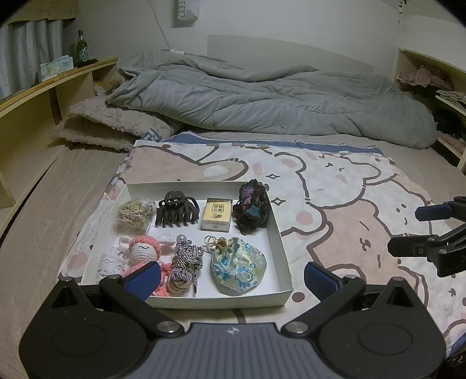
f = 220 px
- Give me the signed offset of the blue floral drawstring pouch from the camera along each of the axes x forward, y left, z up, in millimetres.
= (328, -8, -83)
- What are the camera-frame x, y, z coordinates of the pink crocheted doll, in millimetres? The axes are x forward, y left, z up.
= (316, 137, -61)
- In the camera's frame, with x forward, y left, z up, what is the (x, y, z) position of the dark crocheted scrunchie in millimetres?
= (406, -37, 2)
